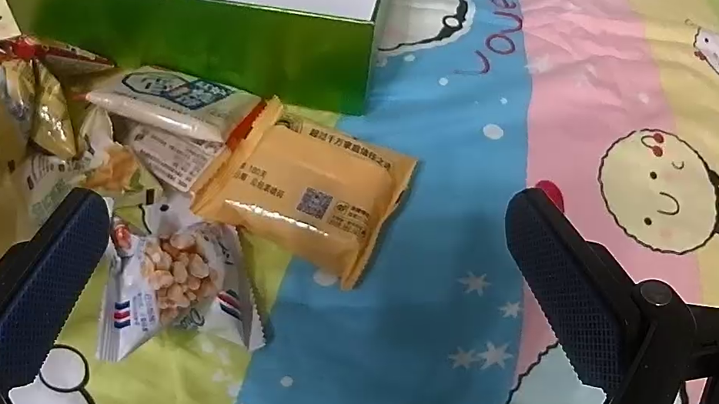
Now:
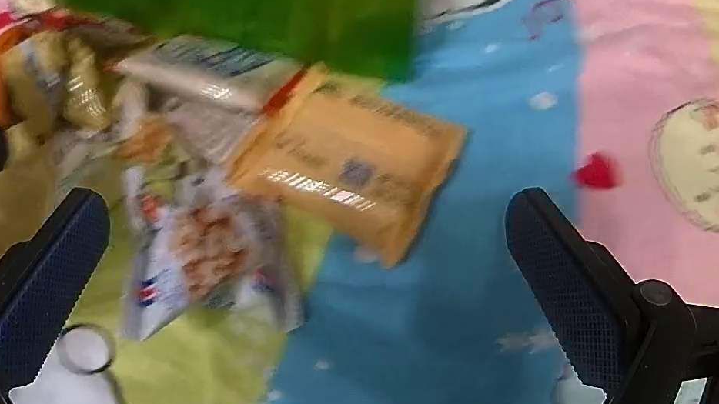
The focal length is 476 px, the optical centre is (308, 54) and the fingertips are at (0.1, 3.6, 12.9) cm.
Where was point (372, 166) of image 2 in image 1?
[330, 196]
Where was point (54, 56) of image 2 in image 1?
[24, 84]
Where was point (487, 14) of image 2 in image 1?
[441, 46]
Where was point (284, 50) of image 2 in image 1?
[243, 84]
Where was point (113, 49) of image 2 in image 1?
[80, 77]
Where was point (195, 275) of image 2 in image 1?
[166, 299]
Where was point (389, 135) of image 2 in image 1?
[346, 166]
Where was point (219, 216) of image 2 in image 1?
[188, 244]
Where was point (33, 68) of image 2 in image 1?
[5, 96]
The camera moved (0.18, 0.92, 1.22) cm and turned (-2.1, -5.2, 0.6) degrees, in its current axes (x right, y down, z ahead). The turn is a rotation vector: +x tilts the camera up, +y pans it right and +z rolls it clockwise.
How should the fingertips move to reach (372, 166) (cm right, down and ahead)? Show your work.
In image 1: (330, 196)
Lens distortion: too large to triangulate
Estimated depth: about 20.1 cm
Right of the camera: about 2.8 cm
Down from the camera: about 4.9 cm
Offset = (right, down, depth) - fingertips = (2.8, 4.9, 20.1) - (0.1, 3.6, 12.9) = (2.7, 1.3, 7.2) cm
Between the fingers? no
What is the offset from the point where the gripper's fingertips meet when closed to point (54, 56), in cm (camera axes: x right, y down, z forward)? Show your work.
In image 1: (24, 84)
Lens distortion: too large to triangulate
Estimated depth: about 23.9 cm
Right of the camera: about -14.2 cm
Down from the camera: about 0.1 cm
Offset = (right, down, depth) - fingertips = (-14.2, 0.1, 23.9) - (0.1, 3.6, 12.9) = (-14.3, -3.5, 11.0) cm
Between the fingers? no
